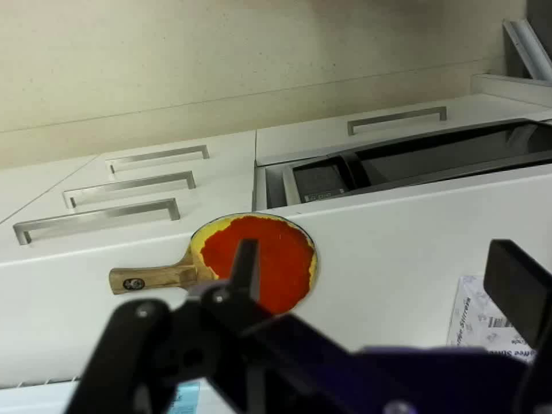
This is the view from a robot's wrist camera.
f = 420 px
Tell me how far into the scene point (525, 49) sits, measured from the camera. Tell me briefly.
Roughly 48.8 inches from the viewpoint.
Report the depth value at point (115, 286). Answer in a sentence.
I'd estimate 20.9 inches.
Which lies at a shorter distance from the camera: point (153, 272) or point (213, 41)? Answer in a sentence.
Point (153, 272) is closer.
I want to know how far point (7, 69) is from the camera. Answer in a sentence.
I'd say 49.6 inches.
